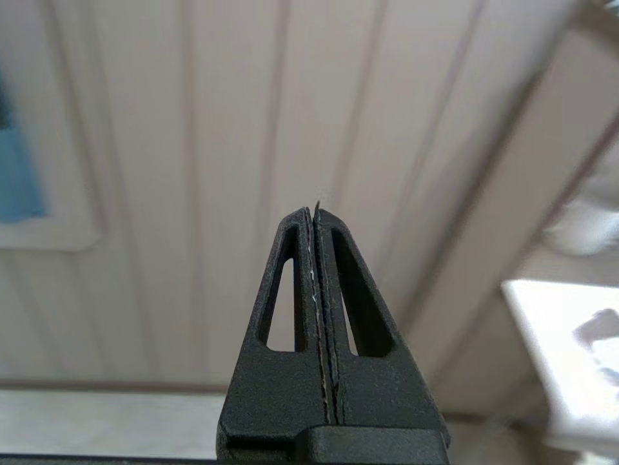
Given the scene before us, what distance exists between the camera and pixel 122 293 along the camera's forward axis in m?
0.851

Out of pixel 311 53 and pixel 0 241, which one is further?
pixel 0 241

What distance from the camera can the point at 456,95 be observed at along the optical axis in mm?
618

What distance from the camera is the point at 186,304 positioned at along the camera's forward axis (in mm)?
894

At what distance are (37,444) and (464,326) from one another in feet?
3.397

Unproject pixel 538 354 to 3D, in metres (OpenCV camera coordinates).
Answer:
(0.280, 0.149, 0.538)

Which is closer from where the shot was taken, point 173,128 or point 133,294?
point 173,128

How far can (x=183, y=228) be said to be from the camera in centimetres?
74.6

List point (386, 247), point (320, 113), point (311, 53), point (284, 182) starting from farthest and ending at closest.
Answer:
point (386, 247) > point (284, 182) > point (320, 113) > point (311, 53)

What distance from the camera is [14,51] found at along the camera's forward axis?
1.632 ft

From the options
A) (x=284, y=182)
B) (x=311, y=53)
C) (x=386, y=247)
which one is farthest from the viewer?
(x=386, y=247)

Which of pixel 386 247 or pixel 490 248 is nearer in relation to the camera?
pixel 490 248

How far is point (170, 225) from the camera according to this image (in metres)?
0.738

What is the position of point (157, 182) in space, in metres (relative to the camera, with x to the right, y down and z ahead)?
(-0.247, -0.082, 0.671)

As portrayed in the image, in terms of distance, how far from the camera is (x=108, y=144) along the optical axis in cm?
61.5

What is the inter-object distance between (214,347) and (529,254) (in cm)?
72.7

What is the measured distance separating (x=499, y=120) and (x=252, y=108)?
367 mm

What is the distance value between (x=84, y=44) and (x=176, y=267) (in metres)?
0.431

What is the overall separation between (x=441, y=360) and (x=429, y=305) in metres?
0.124

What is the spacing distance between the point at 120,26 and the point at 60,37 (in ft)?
0.257

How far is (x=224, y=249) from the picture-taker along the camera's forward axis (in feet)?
2.592

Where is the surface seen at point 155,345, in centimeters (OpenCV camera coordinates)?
(-37.2, 27.4, 99.4)

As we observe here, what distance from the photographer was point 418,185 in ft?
2.386
